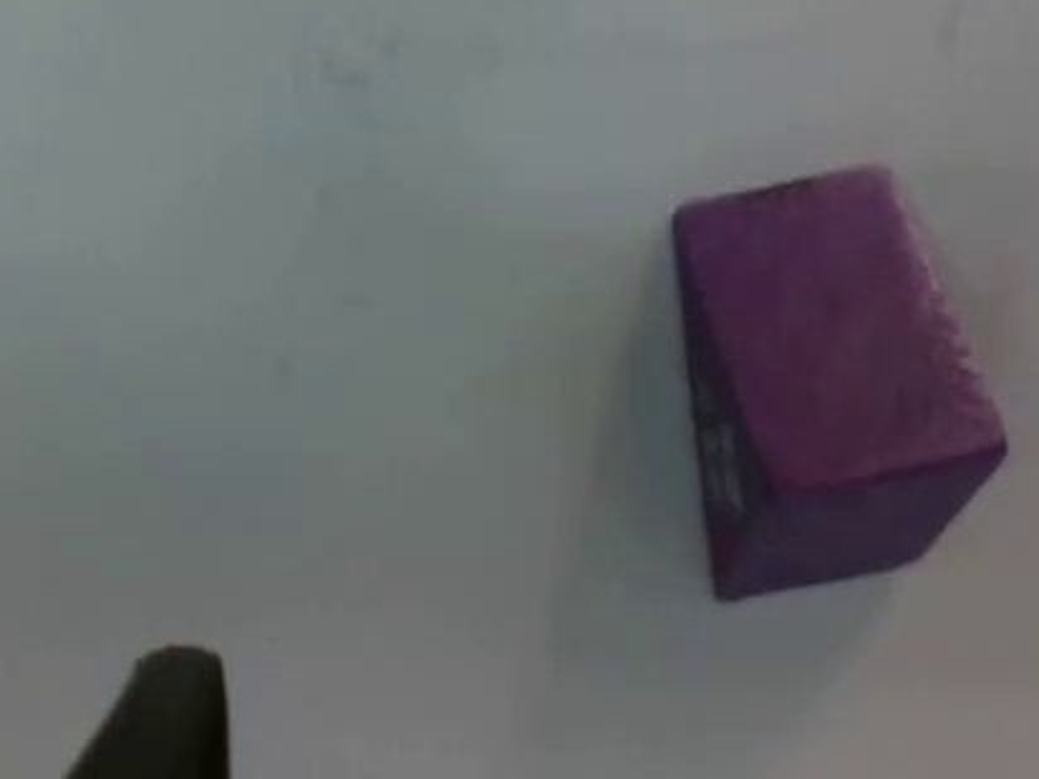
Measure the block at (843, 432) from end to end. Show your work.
Actual span ~ 5.7 cm
Edges: (794, 183), (871, 571)
Span in the image = sqrt((871 - 794)**2 + (571 - 183)**2) = 396 px
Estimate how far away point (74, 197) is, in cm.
19.9
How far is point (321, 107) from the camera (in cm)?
19.9
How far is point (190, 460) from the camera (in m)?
0.213
